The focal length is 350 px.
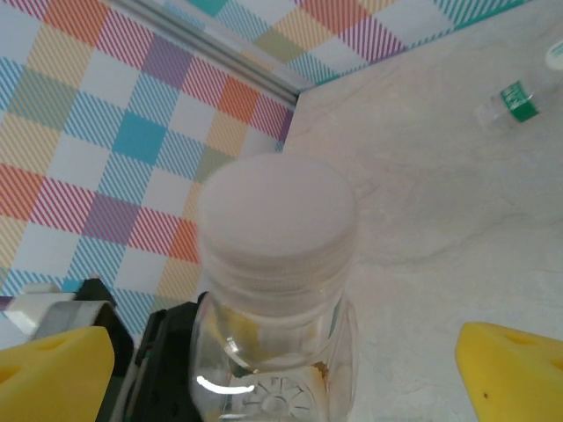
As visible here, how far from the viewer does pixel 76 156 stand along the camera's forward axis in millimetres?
643

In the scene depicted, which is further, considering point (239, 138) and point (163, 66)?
point (239, 138)

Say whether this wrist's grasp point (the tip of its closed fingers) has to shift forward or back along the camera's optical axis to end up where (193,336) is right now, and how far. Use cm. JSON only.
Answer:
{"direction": "forward", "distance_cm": 9.8}

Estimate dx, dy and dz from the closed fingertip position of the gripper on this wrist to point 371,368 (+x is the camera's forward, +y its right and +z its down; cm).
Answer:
(34.2, 11.8, 16.3)

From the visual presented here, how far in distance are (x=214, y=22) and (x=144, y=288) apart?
563 mm

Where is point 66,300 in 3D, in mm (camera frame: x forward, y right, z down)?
(148, -91, 38)

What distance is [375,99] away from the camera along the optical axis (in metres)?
0.59

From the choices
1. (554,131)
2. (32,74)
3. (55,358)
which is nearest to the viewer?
(55,358)

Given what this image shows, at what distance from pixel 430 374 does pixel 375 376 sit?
0.08 m

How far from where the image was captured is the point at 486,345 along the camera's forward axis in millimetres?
80

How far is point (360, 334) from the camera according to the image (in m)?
0.47

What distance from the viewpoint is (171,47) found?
72.4 centimetres

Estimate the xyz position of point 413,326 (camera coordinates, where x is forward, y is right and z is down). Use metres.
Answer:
(0.407, 0.162, 0.136)

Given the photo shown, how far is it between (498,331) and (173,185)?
2.371 ft

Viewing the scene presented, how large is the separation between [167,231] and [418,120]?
53.3 centimetres

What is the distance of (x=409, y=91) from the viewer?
1.737ft

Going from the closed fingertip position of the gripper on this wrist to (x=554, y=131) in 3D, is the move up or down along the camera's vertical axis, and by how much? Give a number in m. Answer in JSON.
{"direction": "up", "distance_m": 0.117}

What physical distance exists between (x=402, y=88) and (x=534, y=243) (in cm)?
31.5

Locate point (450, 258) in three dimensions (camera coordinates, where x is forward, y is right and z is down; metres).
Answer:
(0.396, 0.200, 0.054)

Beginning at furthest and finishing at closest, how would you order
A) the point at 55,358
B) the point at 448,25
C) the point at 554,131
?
the point at 448,25, the point at 554,131, the point at 55,358

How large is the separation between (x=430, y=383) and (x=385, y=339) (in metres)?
0.07

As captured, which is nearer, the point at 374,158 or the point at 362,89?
the point at 374,158

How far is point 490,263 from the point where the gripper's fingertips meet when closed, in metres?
0.35

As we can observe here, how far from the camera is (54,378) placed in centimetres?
7.2

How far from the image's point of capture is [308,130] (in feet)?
2.43

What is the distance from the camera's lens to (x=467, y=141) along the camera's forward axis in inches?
16.67

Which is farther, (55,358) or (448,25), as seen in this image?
(448,25)
